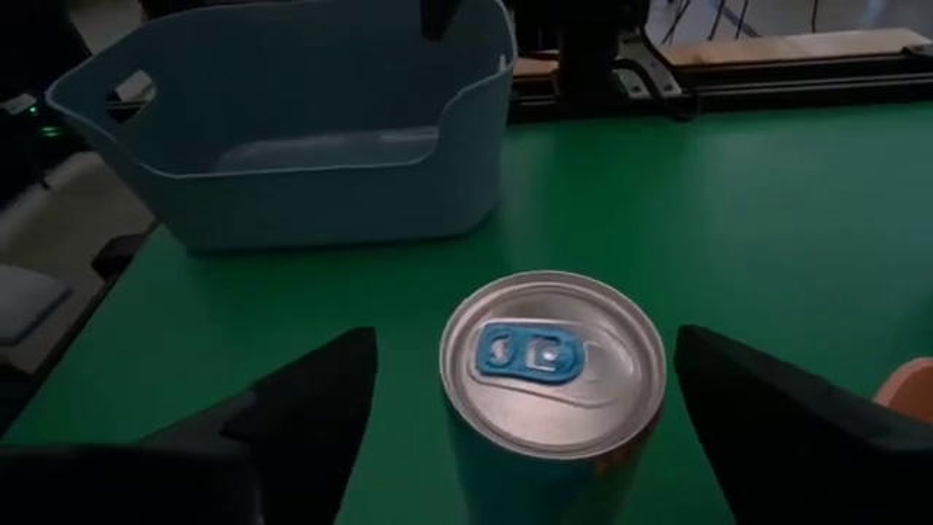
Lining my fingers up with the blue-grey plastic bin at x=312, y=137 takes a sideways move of 16 centimeters to the left.
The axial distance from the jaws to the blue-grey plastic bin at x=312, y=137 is 37 centimeters.
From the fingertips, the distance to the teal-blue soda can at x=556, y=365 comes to 1 centimeter.
